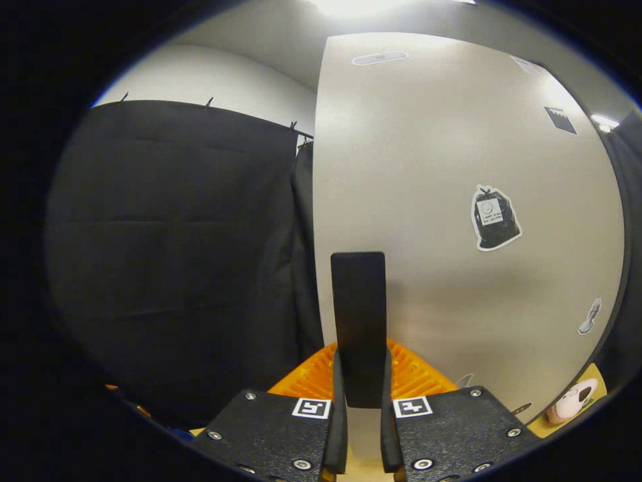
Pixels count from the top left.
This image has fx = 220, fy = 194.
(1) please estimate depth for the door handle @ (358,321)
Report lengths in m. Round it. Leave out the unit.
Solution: 0.12
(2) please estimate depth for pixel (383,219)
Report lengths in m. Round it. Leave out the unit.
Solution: 0.16
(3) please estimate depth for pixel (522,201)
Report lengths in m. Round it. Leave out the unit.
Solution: 0.11
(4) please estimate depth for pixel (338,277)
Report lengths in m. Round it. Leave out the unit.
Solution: 0.12
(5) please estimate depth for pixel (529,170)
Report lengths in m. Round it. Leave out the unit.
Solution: 0.10
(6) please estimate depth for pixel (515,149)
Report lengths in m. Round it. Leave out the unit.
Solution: 0.11
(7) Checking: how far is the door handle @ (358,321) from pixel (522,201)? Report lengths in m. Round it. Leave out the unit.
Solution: 0.16
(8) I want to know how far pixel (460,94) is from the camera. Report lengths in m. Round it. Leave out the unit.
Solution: 0.13
